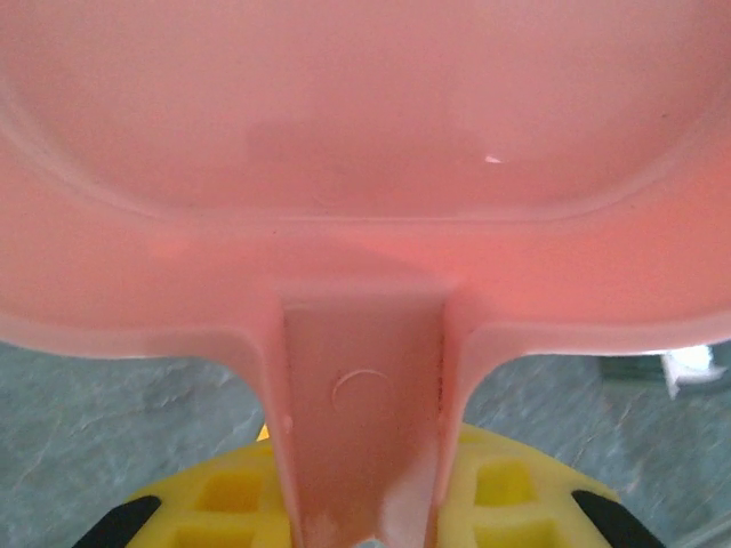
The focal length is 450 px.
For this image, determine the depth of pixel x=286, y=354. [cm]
~6 cm
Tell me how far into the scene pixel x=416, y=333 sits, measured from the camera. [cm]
~6 cm
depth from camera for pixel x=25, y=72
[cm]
~7 cm
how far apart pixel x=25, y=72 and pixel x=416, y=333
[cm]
~7 cm
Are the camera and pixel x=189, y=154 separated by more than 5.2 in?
No
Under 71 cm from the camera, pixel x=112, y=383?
Yes
